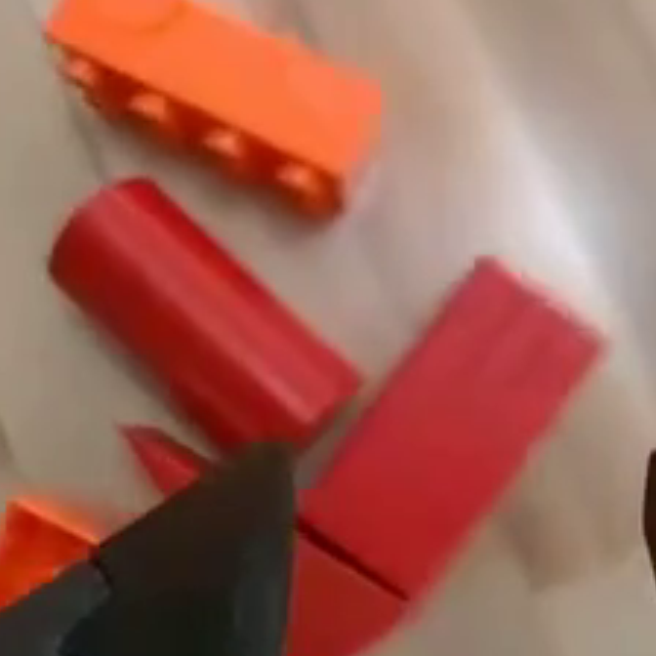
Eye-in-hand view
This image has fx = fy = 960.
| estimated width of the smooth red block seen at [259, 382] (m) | 0.027 |
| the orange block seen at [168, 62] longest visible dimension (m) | 0.065 |
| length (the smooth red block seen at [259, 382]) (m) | 0.063 |
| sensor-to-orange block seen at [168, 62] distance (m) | 0.180 |
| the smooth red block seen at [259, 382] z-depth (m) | 0.178 |
